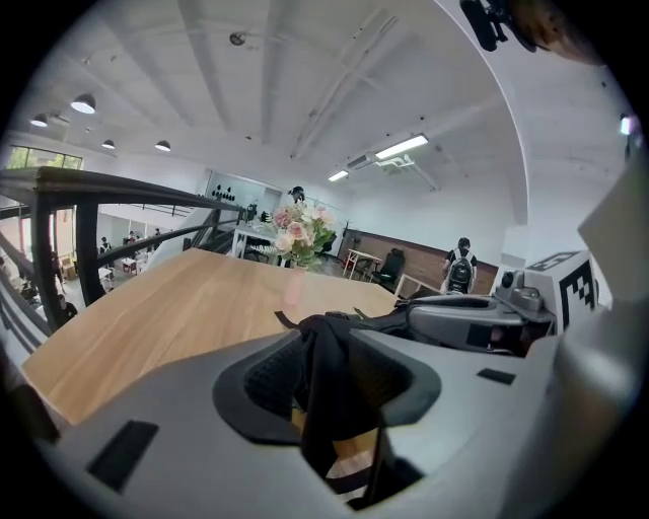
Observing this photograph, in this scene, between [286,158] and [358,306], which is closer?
[358,306]

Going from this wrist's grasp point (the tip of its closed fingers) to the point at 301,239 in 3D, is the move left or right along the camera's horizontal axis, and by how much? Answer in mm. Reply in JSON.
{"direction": "left", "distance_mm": 62}

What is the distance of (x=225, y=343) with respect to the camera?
0.802 feet

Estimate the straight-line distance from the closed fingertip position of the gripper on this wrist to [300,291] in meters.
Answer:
0.388

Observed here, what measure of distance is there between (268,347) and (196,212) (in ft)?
15.048

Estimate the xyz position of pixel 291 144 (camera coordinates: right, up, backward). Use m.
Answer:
(-1.090, 3.689, -4.250)

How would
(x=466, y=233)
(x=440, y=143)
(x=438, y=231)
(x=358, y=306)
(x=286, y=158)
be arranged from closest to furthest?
1. (x=358, y=306)
2. (x=440, y=143)
3. (x=466, y=233)
4. (x=438, y=231)
5. (x=286, y=158)

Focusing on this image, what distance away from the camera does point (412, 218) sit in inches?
134.85

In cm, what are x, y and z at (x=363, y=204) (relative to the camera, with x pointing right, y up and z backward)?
(135.5, 190.6, -517.3)

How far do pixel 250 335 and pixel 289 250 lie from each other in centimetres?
20.4

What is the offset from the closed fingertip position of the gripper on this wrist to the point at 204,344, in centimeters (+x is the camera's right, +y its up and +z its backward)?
(-23.2, -10.7, -10.9)

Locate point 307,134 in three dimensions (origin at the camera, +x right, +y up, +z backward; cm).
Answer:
(-45.9, 326.7, -338.7)

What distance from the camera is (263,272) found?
0.660m

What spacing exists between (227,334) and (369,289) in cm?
79.3

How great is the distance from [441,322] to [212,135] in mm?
6491

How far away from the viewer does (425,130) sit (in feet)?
6.218

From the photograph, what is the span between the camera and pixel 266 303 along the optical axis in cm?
43.0

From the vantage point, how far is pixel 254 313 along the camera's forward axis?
1.197 ft

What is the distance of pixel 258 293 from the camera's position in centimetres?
47.1

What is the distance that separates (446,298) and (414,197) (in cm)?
421.7

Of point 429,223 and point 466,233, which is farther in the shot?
point 429,223

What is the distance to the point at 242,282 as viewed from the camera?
50.3 cm

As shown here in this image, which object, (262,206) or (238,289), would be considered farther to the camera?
(262,206)

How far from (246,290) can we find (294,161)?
20.134 ft

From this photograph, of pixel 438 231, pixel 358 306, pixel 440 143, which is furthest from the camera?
pixel 438 231

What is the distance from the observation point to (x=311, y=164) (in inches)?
212.18

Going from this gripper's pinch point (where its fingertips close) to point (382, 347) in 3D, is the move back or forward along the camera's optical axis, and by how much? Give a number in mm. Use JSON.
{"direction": "back", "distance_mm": 31}
